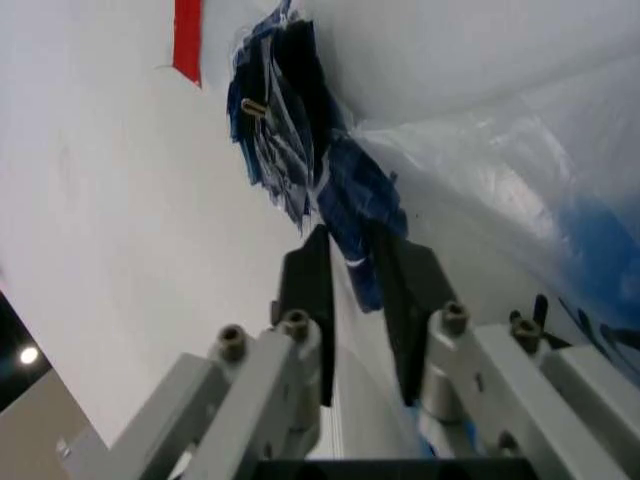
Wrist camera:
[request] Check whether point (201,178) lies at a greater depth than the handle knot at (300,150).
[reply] Yes
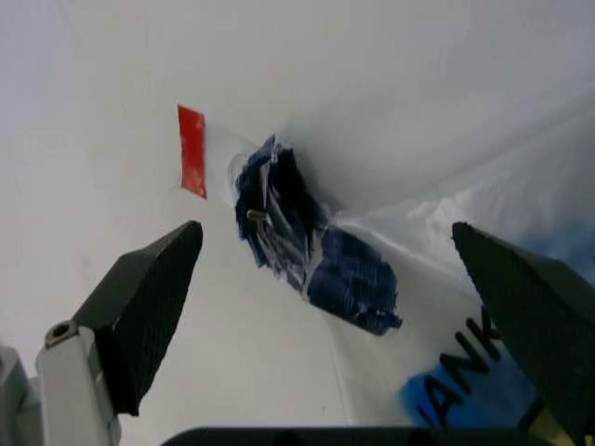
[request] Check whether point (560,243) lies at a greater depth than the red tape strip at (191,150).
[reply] No
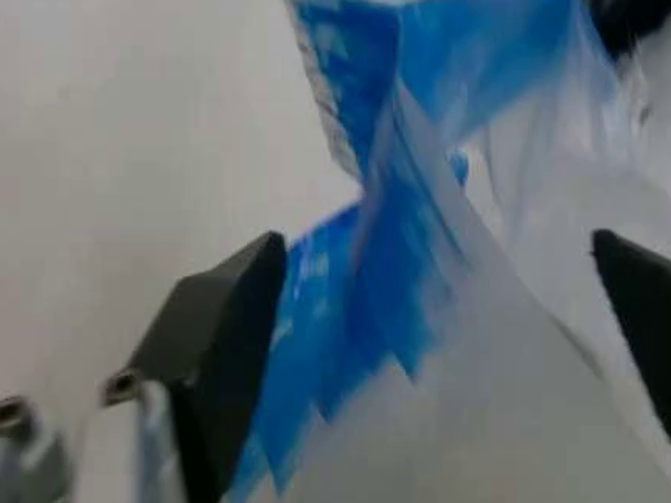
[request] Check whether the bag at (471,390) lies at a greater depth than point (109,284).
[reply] No
